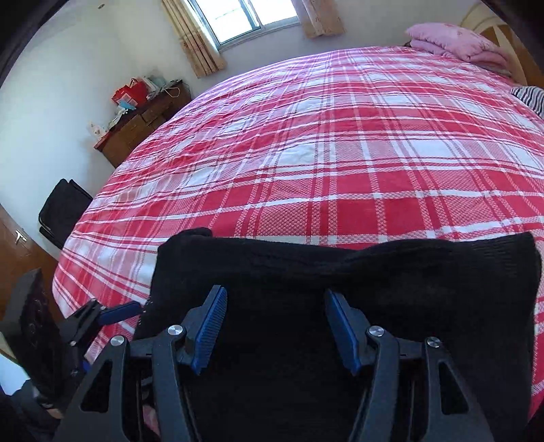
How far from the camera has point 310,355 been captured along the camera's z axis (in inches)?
3.99

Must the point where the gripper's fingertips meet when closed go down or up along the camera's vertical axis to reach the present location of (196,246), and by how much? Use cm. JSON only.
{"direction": "up", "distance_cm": 2.7}

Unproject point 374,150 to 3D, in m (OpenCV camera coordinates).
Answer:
(0.111, -0.091, 0.197)

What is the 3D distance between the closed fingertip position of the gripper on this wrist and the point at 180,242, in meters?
0.092

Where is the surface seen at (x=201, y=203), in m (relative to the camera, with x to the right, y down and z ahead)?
(-0.092, -0.039, 0.258)

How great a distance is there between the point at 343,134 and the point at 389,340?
0.243 m

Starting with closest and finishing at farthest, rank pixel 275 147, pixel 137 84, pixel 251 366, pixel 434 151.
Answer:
pixel 251 366 → pixel 434 151 → pixel 275 147 → pixel 137 84

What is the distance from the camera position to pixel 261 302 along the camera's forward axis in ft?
0.401

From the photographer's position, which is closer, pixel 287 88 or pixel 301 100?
pixel 301 100

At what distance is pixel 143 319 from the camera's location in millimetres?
146

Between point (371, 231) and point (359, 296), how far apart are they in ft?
0.176

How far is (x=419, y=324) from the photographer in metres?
0.086

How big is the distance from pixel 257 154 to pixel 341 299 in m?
0.236

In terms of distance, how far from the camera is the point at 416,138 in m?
0.185

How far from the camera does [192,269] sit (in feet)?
0.487

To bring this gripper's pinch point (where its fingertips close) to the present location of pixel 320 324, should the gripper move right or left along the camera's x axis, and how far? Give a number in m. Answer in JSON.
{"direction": "right", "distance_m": 0.025}

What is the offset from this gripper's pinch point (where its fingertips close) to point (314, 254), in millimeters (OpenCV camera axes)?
(25, -24, 1)

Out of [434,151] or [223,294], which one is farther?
[434,151]

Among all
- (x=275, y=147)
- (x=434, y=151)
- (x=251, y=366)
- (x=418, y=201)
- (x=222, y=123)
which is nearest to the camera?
(x=251, y=366)

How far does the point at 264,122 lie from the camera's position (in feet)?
1.131

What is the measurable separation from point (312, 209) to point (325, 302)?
0.085 metres

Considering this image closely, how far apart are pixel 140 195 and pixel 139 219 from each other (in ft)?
0.316

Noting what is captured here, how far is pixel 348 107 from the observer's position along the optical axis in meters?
0.278

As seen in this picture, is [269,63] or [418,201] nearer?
[418,201]

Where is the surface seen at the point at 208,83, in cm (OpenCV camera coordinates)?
(-76.2, -177.8, 191.3)

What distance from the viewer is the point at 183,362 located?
0.059 metres

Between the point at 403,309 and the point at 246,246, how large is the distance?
10.6 cm
